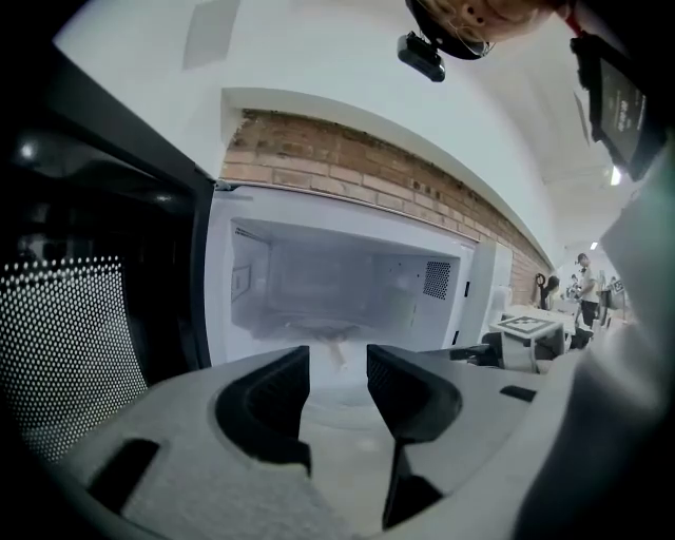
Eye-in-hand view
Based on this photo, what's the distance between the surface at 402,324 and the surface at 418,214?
51.1 cm
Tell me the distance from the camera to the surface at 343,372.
19.6 cm
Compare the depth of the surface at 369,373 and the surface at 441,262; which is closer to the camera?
the surface at 369,373
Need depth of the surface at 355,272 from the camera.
43.4 cm
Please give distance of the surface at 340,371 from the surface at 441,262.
22.4 cm
